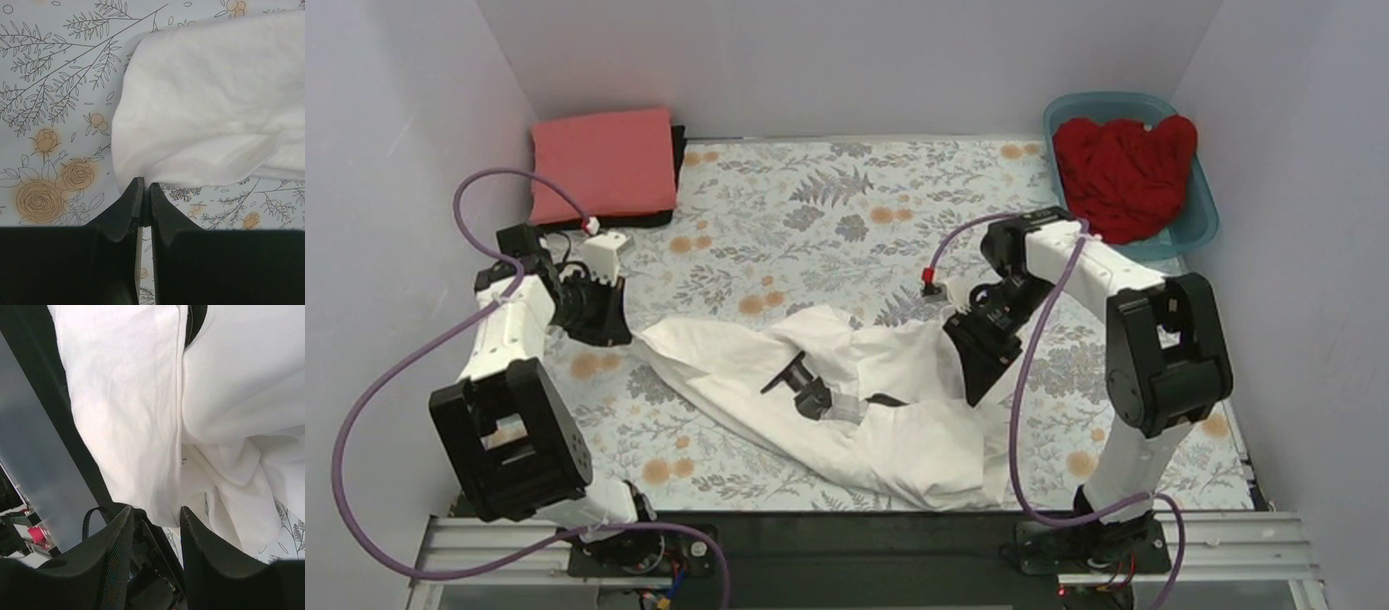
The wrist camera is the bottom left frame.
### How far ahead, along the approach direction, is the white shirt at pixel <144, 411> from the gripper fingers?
I'd say 6.3 cm.

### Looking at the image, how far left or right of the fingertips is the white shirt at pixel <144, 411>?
0.8 cm left to line up with the white shirt at pixel <144, 411>.

